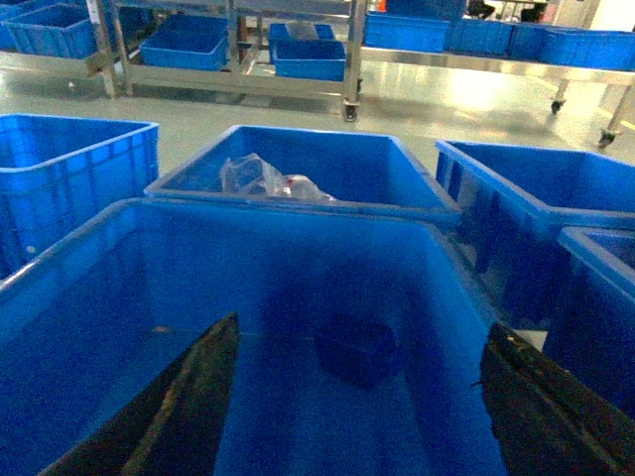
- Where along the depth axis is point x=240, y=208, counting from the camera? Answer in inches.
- 16.4in
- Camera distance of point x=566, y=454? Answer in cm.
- 6.8cm
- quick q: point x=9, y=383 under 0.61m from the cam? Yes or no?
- yes
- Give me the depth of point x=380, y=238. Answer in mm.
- 422mm
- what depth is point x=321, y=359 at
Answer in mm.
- 426mm
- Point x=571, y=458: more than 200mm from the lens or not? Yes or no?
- no
